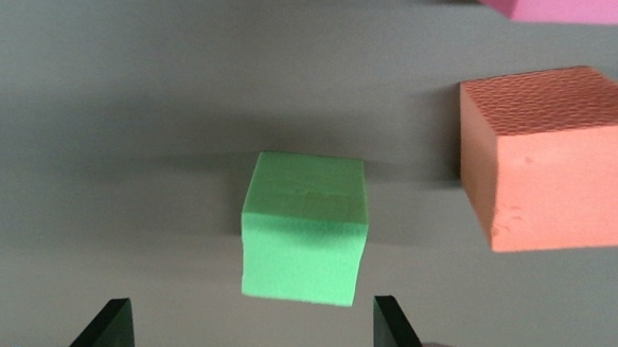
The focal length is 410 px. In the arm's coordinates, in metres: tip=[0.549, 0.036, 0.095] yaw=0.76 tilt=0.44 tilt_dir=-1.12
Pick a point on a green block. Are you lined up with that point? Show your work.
Green block: pixel (305, 214)
Going straight down, the gripper lands at: (269, 234)
Offset right in the image ~ 0.017 m
Offset up in the image ~ 0.010 m
Image right, in the arm's axes = (cos(yaw), sin(yaw)) = (cos(0.76), sin(0.76)) = (0.725, 0.689)
Image up, in the arm's axes = (-sin(yaw), cos(yaw)) = (-0.689, 0.725)
Move = offset right * image right + offset up * image up = 0.017 * (0.725, 0.689) + 0.010 * (-0.689, 0.725) = (0.005, 0.019) m
New position = tip + move = (0.549, 0.036) + (0.005, 0.019) = (0.554, 0.055) m
Length of the move = sqrt(0.005**2 + 0.019**2) = 0.01965 m
Lined up (within 0.02 m)? 0.01965 < 0.02, so yes
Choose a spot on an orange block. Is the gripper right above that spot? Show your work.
Orange block: pixel (539, 130)
Going straight down, the gripper lands at: (269, 234)
Offset right in the image ~ 0.107 m
Offset up in the image ~ 0.059 m
Image right, in the arm's axes = (cos(yaw), sin(yaw)) = (cos(0.76), sin(0.76)) = (0.725, 0.689)
Image up, in the arm's axes = (-sin(yaw), cos(yaw)) = (-0.689, 0.725)
Move = offset right * image right + offset up * image up = 0.107 * (0.725, 0.689) + 0.059 * (-0.689, 0.725) = (0.037, 0.116) m
New position = tip + move = (0.549, 0.036) + (0.037, 0.116) = (0.586, 0.152) m
Length of the move = sqrt(0.037**2 + 0.116**2) = 0.122 m
Lined up (within 0.02 m)? 0.122 >= 0.02, so no
